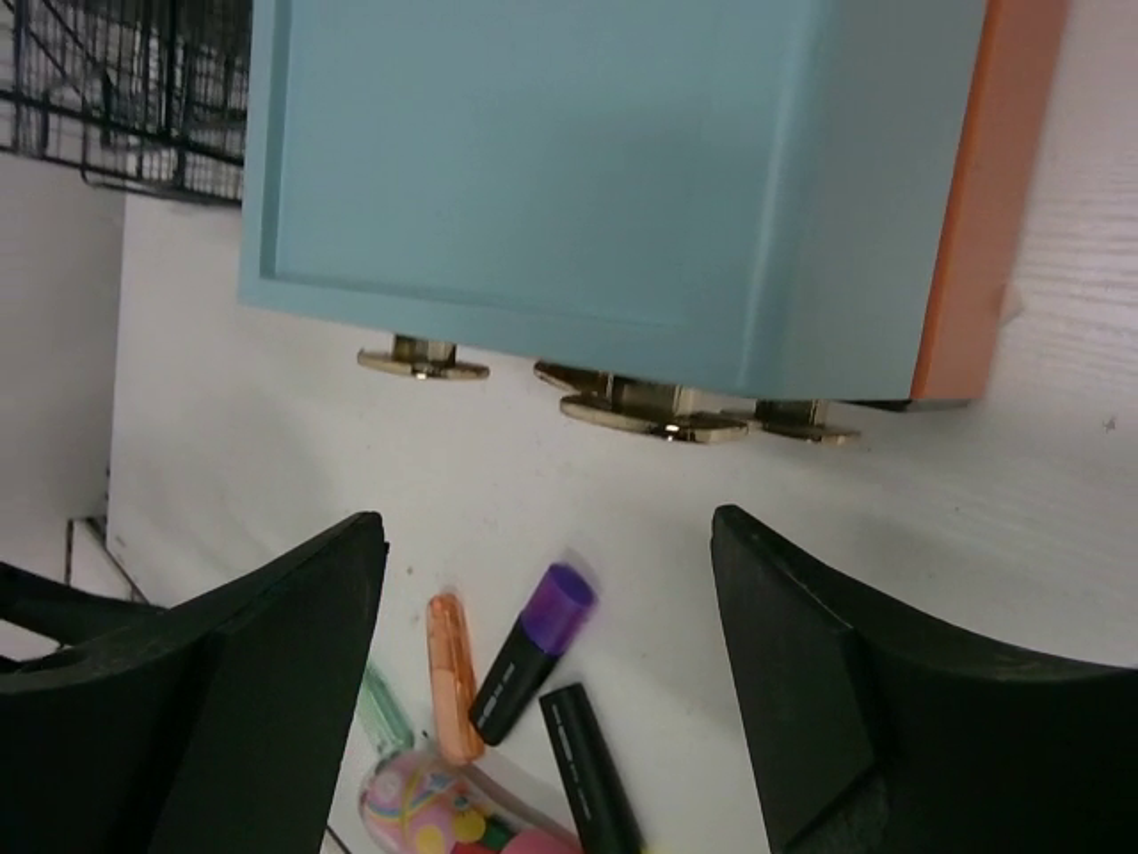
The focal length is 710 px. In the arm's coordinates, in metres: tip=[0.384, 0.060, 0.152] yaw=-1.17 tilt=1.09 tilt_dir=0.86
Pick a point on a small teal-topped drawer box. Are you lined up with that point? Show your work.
Small teal-topped drawer box: at (673, 191)
Spot straight below the gripper: (797, 496)
Offset right in the image ~ 0.047 m (measured in the arm's xy plane; from this camera angle, the point appears left of the landing spot)
Offset up in the image ~ 0.053 m
Image right, in the arm's axes = (cos(yaw), sin(yaw)) = (cos(-1.17), sin(-1.17)) = (0.390, -0.921)
Image up, in the arm's axes = (-sin(yaw), cos(yaw)) = (0.921, 0.390)
Move = offset right * image right + offset up * image up = 0.047 * (0.390, -0.921) + 0.053 * (0.921, 0.390) = (0.067, -0.023) m
Target = tip + move = (0.384, 0.060) + (0.067, -0.023) = (0.451, 0.037) m
Distance to move = sqrt(0.067**2 + (-0.023)**2) = 0.071 m
Lined up (within 0.02 m)? 0.071 >= 0.02, so no
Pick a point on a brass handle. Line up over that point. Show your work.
Brass handle: at (416, 356)
Spot straight below the gripper: (797, 496)
Offset right in the image ~ -0.052 m
Offset up in the image ~ 0.042 m
Image right, in the arm's axes = (cos(yaw), sin(yaw)) = (cos(-1.17), sin(-1.17)) = (0.390, -0.921)
Image up, in the arm's axes = (-sin(yaw), cos(yaw)) = (0.921, 0.390)
Move = offset right * image right + offset up * image up = -0.052 * (0.390, -0.921) + 0.042 * (0.921, 0.390) = (0.018, 0.064) m
Target = tip + move = (0.384, 0.060) + (0.018, 0.064) = (0.402, 0.124) m
Distance to move = sqrt(0.018**2 + 0.064**2) = 0.066 m
Lined up already (within 0.02 m)? 0.066 >= 0.02, so no
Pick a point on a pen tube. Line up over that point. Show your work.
Pen tube: at (607, 826)
Spot straight below the gripper: (797, 496)
Offset right in the image ~ -0.082 m
Offset up in the image ~ -0.138 m
Image right, in the arm's axes = (cos(yaw), sin(yaw)) = (cos(-1.17), sin(-1.17)) = (0.390, -0.921)
Image up, in the arm's axes = (-sin(yaw), cos(yaw)) = (0.921, 0.390)
Move = offset right * image right + offset up * image up = -0.082 * (0.390, -0.921) + (-0.138) * (0.921, 0.390) = (-0.159, 0.022) m
Target = tip + move = (0.384, 0.060) + (-0.159, 0.022) = (0.225, 0.082) m
Distance to move = sqrt((-0.159)**2 + 0.022**2) = 0.161 m
Lined up already (within 0.02 m)? 0.161 >= 0.02, so no
